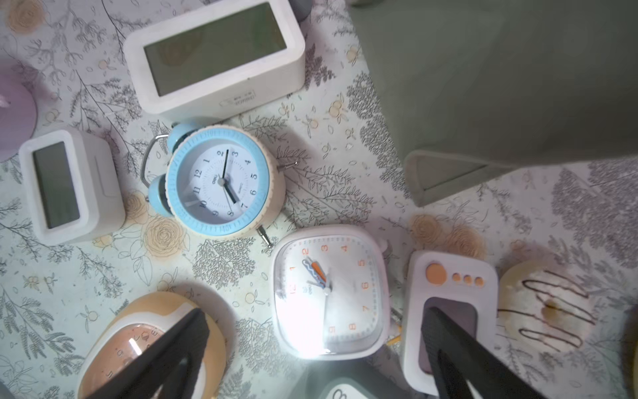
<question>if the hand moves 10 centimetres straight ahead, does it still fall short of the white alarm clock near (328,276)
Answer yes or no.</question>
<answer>No</answer>
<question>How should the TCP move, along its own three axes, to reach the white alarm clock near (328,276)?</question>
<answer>Right by 0.9 centimetres, down by 4.5 centimetres, forward by 7.0 centimetres</answer>
